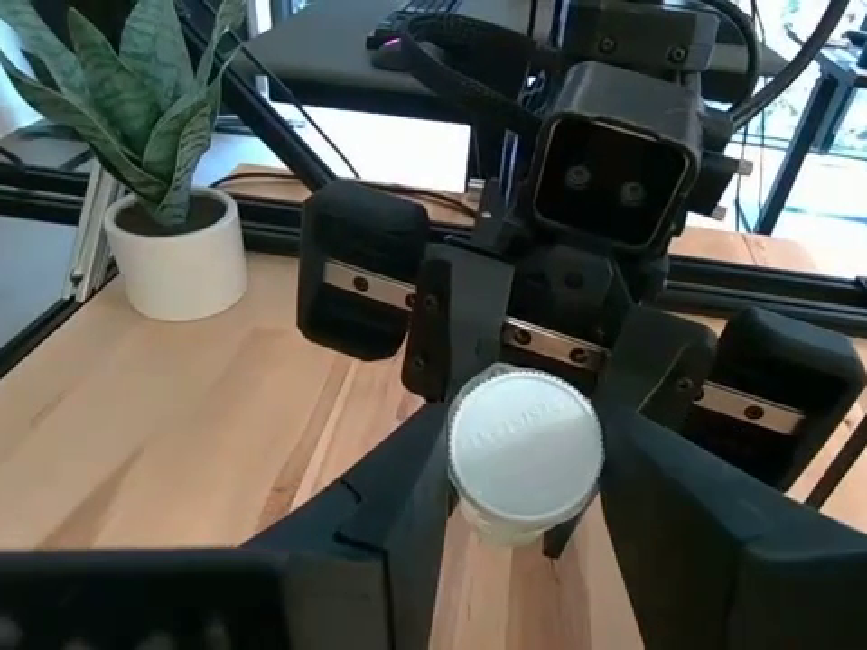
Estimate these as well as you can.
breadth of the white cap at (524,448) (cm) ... 2.7
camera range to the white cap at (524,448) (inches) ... 3.8
